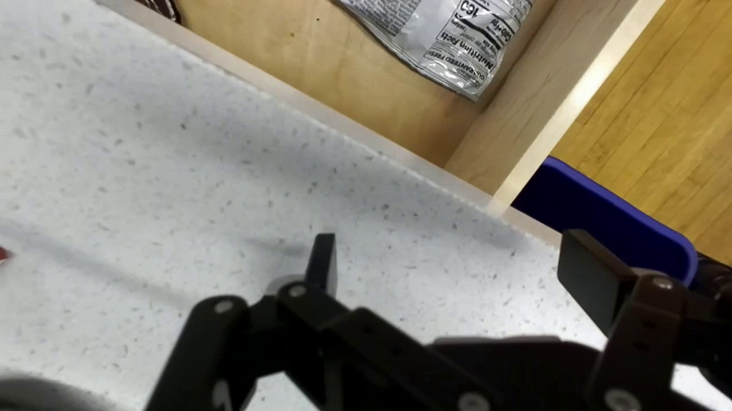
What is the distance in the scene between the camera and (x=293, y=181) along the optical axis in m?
0.162

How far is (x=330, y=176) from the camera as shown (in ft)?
0.531

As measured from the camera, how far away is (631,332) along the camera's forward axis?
9.1 centimetres

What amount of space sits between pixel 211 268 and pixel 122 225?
38 millimetres

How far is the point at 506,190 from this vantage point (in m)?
0.228

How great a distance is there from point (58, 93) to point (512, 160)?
0.203 m

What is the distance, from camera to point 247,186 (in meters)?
0.161

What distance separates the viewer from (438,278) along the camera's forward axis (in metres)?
0.184

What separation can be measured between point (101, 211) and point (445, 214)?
5.31 inches

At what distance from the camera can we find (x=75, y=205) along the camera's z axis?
0.160 metres

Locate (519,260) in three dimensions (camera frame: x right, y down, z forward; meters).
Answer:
(0.066, 0.024, 0.183)

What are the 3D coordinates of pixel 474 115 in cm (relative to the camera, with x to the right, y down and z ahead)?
(7.6, -6.6, 30.3)

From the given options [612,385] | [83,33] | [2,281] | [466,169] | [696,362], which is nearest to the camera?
[612,385]

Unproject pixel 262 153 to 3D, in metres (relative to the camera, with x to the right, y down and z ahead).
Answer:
(-0.040, -0.020, 0.156)

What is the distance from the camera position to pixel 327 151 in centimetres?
15.8

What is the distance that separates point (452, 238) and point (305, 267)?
0.063 m

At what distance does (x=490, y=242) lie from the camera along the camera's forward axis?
17.9 centimetres

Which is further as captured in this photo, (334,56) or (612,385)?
(334,56)

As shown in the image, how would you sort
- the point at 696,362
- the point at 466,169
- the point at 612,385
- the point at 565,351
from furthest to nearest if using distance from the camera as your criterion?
the point at 466,169 > the point at 696,362 > the point at 565,351 > the point at 612,385

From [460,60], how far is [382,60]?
0.169 ft

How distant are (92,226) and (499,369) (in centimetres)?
15.7

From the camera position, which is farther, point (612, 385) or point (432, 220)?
point (432, 220)
